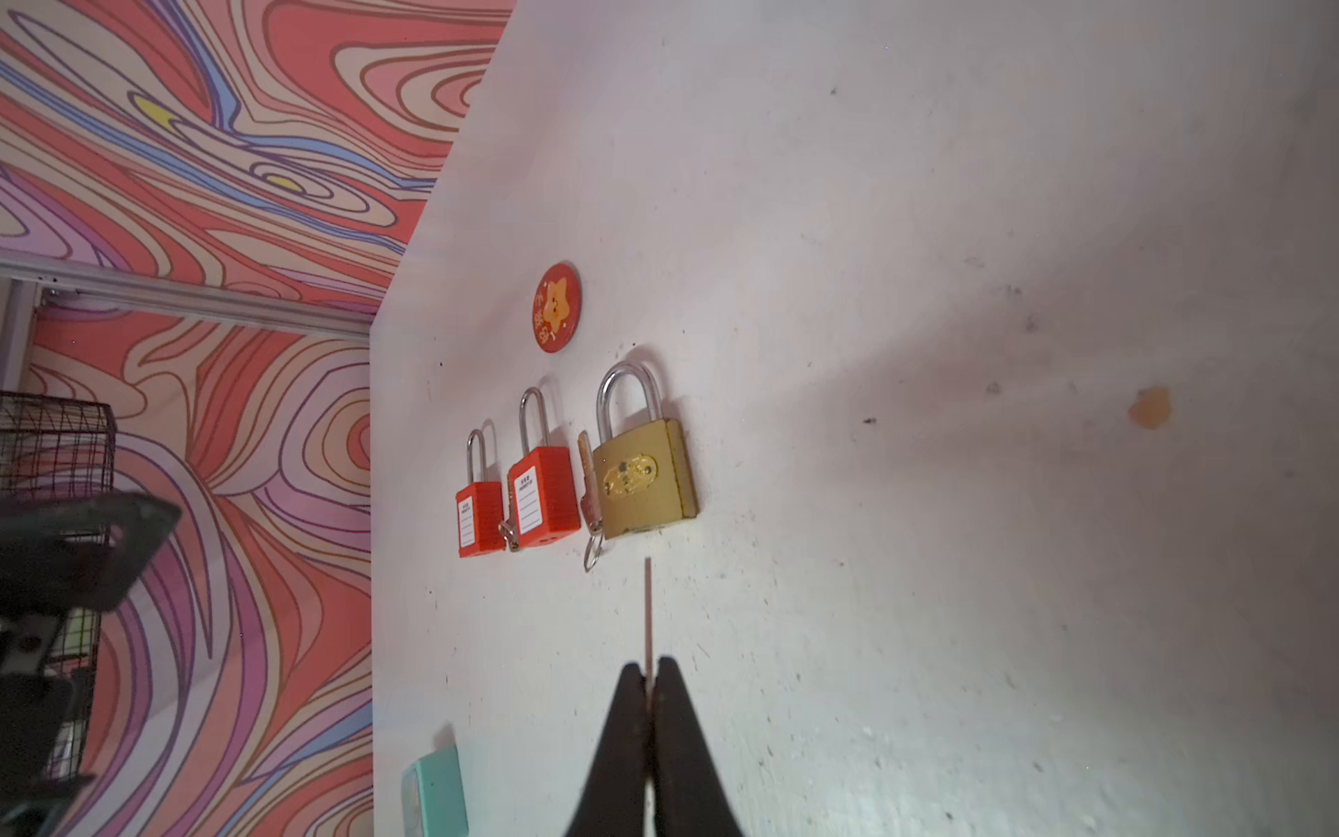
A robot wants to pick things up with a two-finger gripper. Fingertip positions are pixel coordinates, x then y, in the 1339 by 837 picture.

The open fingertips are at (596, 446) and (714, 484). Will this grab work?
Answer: No

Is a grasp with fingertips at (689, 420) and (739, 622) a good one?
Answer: No

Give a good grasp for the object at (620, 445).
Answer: [[624, 405], [658, 573]]

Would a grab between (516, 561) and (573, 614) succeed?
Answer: No

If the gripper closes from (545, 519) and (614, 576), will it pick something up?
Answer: No

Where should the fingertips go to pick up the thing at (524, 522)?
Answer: [[529, 441], [557, 578]]

